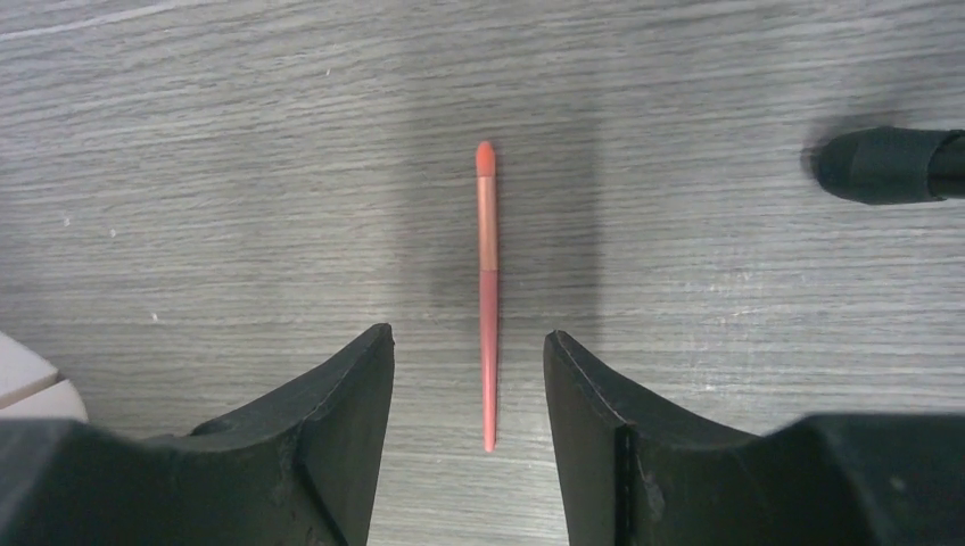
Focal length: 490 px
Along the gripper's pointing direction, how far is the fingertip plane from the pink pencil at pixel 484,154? 4 cm
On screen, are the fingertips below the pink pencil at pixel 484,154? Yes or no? yes
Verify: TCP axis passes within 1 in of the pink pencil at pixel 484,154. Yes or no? no
